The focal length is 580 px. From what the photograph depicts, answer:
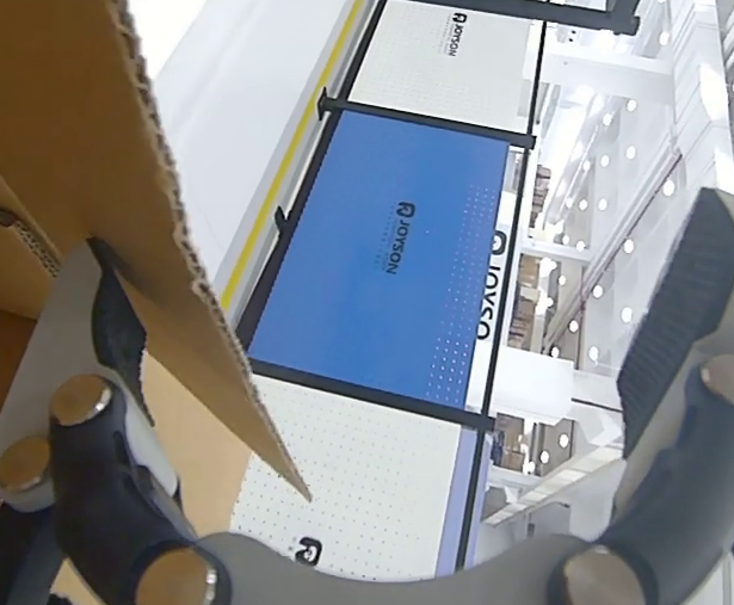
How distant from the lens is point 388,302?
256.6cm

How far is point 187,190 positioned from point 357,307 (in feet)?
3.060

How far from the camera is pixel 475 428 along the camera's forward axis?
2.364 metres

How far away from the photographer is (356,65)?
299.2 centimetres

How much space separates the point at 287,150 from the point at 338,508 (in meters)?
1.477

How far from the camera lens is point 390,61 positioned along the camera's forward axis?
295.4cm

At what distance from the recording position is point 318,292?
8.553ft

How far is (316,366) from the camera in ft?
8.220

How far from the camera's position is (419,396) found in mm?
2433

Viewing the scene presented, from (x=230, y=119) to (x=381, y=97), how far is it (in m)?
1.069

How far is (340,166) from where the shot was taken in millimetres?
2802

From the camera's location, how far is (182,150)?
1.813 meters

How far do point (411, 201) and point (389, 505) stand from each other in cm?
125.2

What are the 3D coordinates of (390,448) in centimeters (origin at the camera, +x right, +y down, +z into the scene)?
(7.0, 56.8, 236.0)

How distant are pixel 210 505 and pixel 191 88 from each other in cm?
165.5

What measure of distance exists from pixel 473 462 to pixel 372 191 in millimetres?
1239

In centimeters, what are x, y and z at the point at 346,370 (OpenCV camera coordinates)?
(-10.9, 30.1, 248.8)

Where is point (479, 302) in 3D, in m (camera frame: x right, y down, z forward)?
(0.453, 0.040, 2.543)
